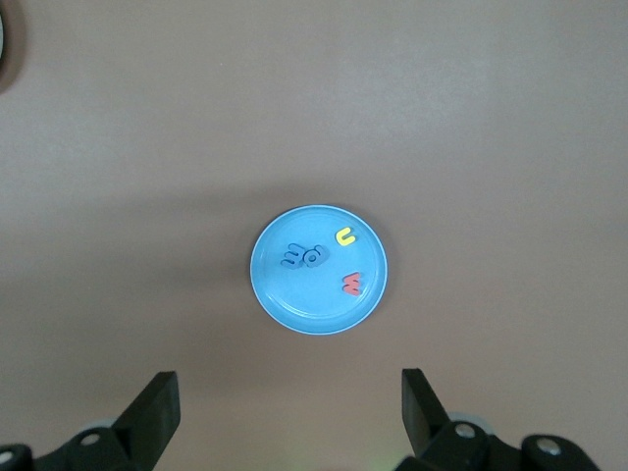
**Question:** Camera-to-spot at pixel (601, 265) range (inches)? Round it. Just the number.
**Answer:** 22

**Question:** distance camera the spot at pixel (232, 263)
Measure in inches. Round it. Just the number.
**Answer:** 23

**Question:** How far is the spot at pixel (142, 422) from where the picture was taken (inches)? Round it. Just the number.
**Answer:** 5

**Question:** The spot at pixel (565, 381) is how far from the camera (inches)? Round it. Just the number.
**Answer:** 24

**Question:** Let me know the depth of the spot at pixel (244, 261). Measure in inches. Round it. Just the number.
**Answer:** 23

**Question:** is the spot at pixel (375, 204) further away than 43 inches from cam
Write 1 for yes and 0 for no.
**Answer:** 0

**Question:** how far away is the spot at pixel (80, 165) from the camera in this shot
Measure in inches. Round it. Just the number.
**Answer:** 22

